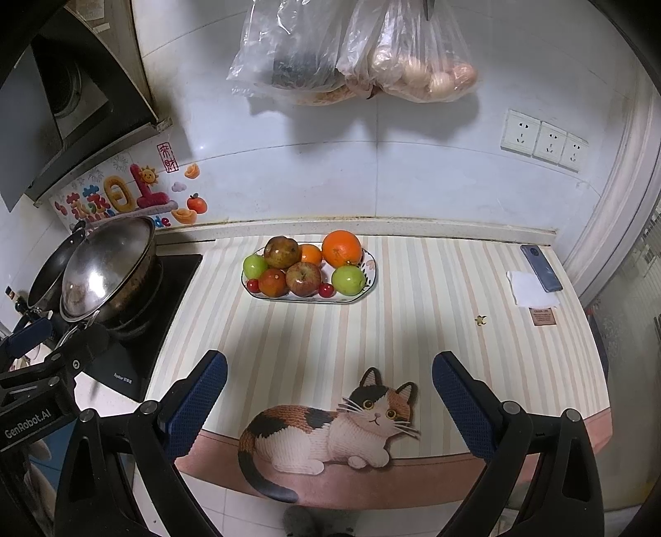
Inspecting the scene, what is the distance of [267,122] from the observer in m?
0.415

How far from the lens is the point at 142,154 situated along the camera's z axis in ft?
1.486

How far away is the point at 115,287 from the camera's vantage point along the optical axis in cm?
35.9

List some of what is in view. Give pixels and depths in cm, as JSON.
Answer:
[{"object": "fruit plate", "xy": [369, 284], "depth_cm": 48.2}]

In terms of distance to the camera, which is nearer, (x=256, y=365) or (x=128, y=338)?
(x=256, y=365)

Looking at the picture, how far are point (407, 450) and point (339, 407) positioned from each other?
12.8 cm

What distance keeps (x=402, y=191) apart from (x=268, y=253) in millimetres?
313

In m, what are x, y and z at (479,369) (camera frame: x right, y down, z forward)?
(0.265, 0.155, 0.372)

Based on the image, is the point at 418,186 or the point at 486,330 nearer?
the point at 486,330

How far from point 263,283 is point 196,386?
0.393 m

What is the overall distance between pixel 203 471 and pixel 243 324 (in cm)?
29.5

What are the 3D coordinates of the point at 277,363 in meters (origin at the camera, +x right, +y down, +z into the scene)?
(-0.088, 0.143, 0.422)

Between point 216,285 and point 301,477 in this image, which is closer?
point 301,477

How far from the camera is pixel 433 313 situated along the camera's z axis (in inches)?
17.99

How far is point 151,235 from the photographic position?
0.448 m

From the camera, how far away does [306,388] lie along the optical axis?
0.389m

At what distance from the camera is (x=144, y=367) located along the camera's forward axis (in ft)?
1.361

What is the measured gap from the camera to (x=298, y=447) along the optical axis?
1.072ft
